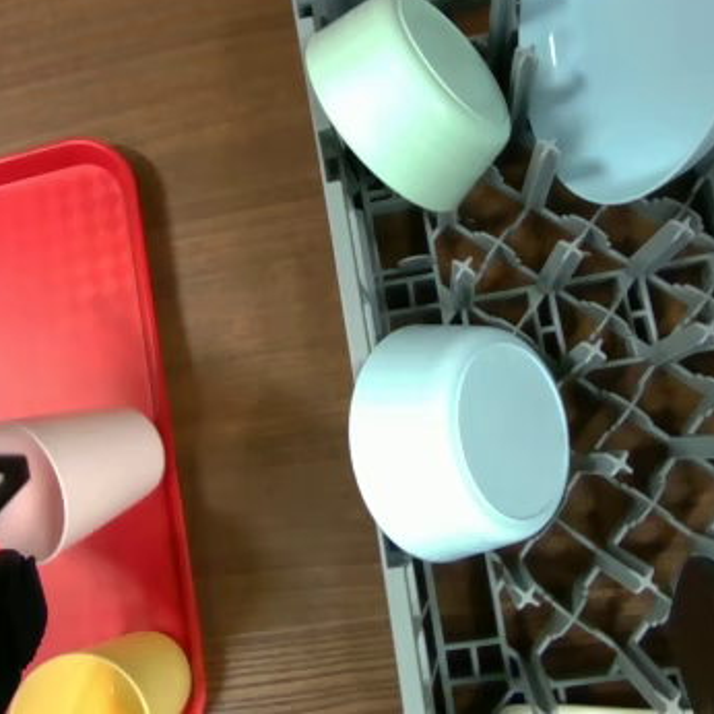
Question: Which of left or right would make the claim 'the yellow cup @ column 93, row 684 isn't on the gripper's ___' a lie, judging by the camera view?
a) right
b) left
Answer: b)

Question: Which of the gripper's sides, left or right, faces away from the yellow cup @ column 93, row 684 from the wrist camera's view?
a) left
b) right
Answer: b)

